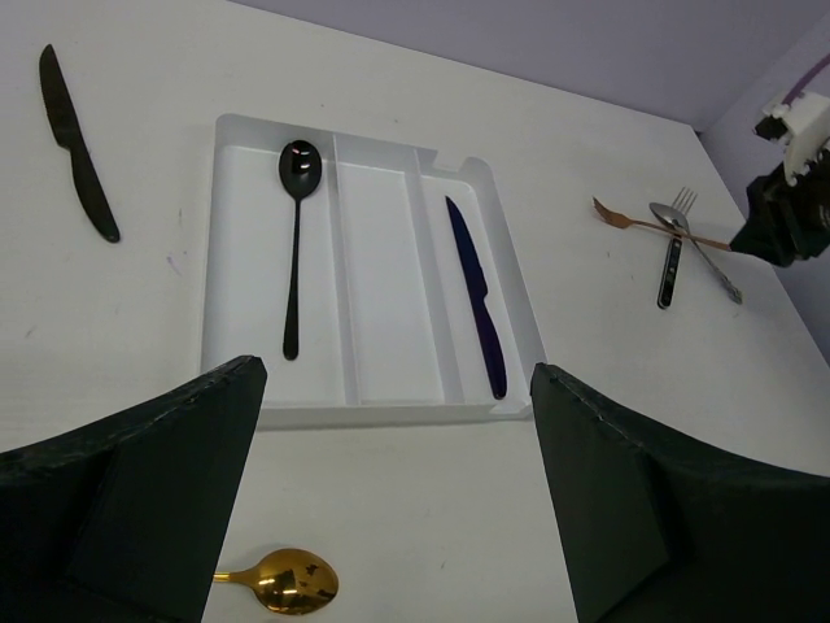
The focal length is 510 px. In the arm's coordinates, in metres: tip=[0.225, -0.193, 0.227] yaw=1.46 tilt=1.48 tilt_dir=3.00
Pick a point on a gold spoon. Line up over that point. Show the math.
Gold spoon: at (292, 580)
Going straight down, the gripper lands at: (272, 521)
Offset right in the image ≈ 0.016 m
Offset up in the image ≈ -0.032 m
Image right, in the arm's axes = (cos(yaw), sin(yaw)) = (cos(1.46), sin(1.46)) = (0.111, 0.994)
Image up, in the arm's axes = (-sin(yaw), cos(yaw)) = (-0.994, 0.111)
Move = offset right × image right + offset up × image up = 0.016 × (0.111, 0.994) + (-0.032) × (-0.994, 0.111) = (0.034, 0.012) m
Target = tip + move = (0.225, -0.193) + (0.034, 0.012) = (0.259, -0.181) m
Length of the move = √(0.034² + 0.012²) = 0.036 m
Lined up to begin with (within 0.02 m)? 0.036 ≥ 0.02, so no
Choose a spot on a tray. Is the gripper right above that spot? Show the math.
Tray: at (391, 351)
Going straight down, the gripper lands at: (272, 521)
Offset right in the image ≈ 0.070 m
Offset up in the image ≈ 0.134 m
Image right, in the arm's axes = (cos(yaw), sin(yaw)) = (cos(1.46), sin(1.46)) = (0.111, 0.994)
Image up, in the arm's axes = (-sin(yaw), cos(yaw)) = (-0.994, 0.111)
Move = offset right × image right + offset up × image up = 0.070 × (0.111, 0.994) + 0.134 × (-0.994, 0.111) = (-0.125, 0.084) m
Target = tip + move = (0.225, -0.193) + (-0.125, 0.084) = (0.100, -0.109) m
Length of the move = √((-0.125)² + 0.084²) = 0.151 m
Lined up (within 0.02 m)? 0.151 ≥ 0.02, so no
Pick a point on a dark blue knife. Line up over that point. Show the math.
Dark blue knife: at (474, 275)
Going straight down, the gripper lands at: (272, 521)
Offset right in the image ≈ 0.146 m
Offset up in the image ≈ 0.228 m
Image right, in the arm's axes = (cos(yaw), sin(yaw)) = (cos(1.46), sin(1.46)) = (0.111, 0.994)
Image up, in the arm's axes = (-sin(yaw), cos(yaw)) = (-0.994, 0.111)
Move = offset right × image right + offset up × image up = 0.146 × (0.111, 0.994) + 0.228 × (-0.994, 0.111) = (-0.210, 0.170) m
Target = tip + move = (0.225, -0.193) + (-0.210, 0.170) = (0.015, -0.023) m
Length of the move = √((-0.210)² + 0.170²) = 0.270 m
Lined up to begin with (within 0.02 m)? 0.270 ≥ 0.02, so no
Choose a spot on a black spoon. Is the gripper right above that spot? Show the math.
Black spoon: at (301, 165)
Going straight down, the gripper lands at: (272, 521)
Offset right in the image ≈ -0.027 m (as if seen from straight overhead; perspective puts the point's pixel right of the landing spot)
Offset up in the image ≈ 0.282 m
Image right, in the arm's axes = (cos(yaw), sin(yaw)) = (cos(1.46), sin(1.46)) = (0.111, 0.994)
Image up, in the arm's axes = (-sin(yaw), cos(yaw)) = (-0.994, 0.111)
Move = offset right × image right + offset up × image up = -0.027 × (0.111, 0.994) + 0.282 × (-0.994, 0.111) = (-0.283, 0.004) m
Target = tip + move = (0.225, -0.193) + (-0.283, 0.004) = (-0.058, -0.189) m
Length of the move = √((-0.283)² + 0.004²) = 0.283 m
Lined up (within 0.02 m)? 0.283 ≥ 0.02, so no
